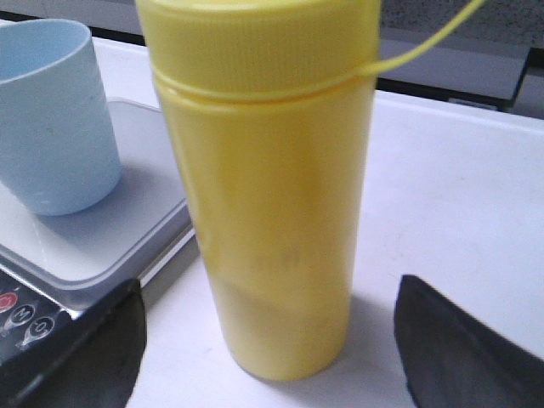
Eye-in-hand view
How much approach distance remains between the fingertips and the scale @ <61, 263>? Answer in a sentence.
In the pointing direction, the distance still to close between the jaws and the scale is 8.3 centimeters.
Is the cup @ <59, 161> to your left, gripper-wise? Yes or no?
Yes
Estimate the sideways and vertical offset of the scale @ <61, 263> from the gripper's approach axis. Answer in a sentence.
The in-plane displacement from the gripper axis to the scale @ <61, 263> amounts to 10.6 centimeters to the left and 3.3 centimeters down.
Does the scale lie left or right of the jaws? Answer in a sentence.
Relative to the gripper, the scale is on the left.
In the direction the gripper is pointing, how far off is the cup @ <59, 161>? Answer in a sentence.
The forward offset of the cup @ <59, 161> from the gripper's fingertips along the tool axis is 9.5 centimeters.
